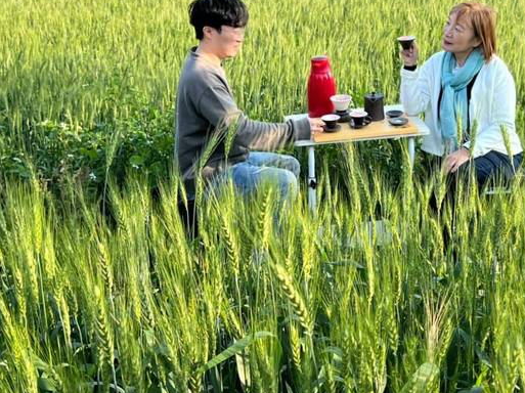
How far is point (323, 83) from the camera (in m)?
3.223
